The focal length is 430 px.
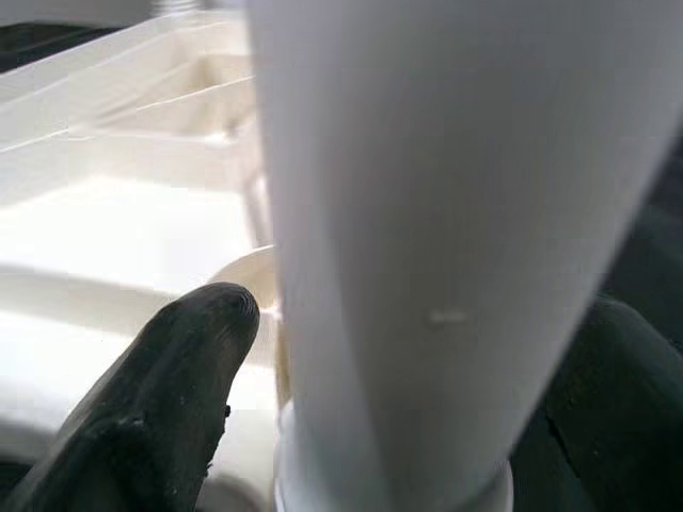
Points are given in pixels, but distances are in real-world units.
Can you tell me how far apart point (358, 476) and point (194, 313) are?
40 millimetres

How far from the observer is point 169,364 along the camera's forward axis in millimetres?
65

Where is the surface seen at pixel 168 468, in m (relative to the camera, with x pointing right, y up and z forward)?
(-0.024, -0.031, 0.060)

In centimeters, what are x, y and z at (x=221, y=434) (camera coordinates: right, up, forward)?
(-2.2, -3.4, 8.0)

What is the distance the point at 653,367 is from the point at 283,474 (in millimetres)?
71

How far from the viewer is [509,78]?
0.060 meters

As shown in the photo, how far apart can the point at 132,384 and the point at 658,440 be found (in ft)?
0.247

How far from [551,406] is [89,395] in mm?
76

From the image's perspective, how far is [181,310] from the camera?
76mm

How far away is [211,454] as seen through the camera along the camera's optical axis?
76mm

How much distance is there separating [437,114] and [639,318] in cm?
5.1

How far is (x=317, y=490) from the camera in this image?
0.265 ft

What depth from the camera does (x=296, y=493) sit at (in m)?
0.086

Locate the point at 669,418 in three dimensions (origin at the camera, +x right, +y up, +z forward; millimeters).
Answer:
(46, -24, 60)

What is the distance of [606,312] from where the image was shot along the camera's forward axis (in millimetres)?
73

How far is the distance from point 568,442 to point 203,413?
0.209ft

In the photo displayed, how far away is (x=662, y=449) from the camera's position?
61mm

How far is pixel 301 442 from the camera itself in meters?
0.085
